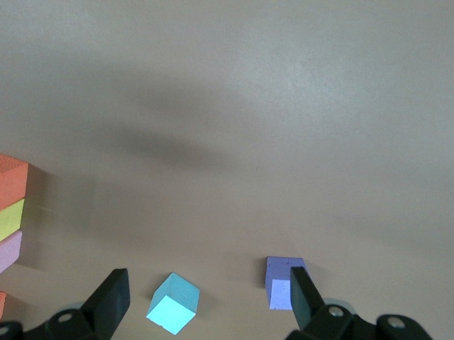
Along where the gripper points, the separation between its tips and the orange block at column 13, row 169 is 25cm.
In the gripper's frame, the orange block at column 13, row 169 sits relative to its pointing line, up or down, at 3cm up.
The horizontal offset in the image from the tool tip to the light blue block at column 172, row 308 is 8cm left.
In the gripper frame, the vertical correction needed to align with the light blue block at column 172, row 308 is 20cm down.
In the gripper's forward direction, the gap from the tips to the purple block at column 278, row 265 measures 28cm.
To line the gripper up with the purple block at column 278, row 265, it needs to move 10cm right.
